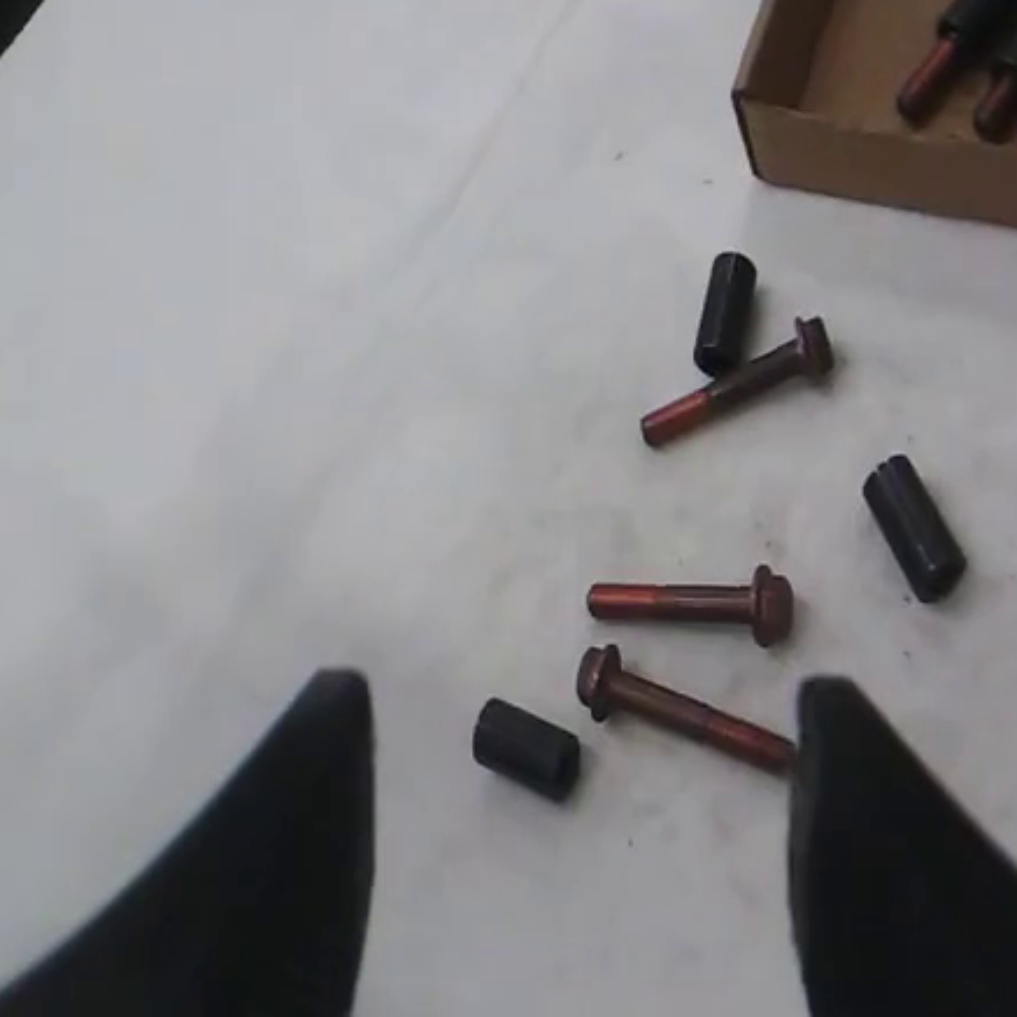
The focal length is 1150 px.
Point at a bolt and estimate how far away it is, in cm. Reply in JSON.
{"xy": [608, 690], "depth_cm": 31.8}
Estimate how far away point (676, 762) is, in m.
0.31
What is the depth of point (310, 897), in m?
0.10
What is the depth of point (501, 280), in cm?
40.9
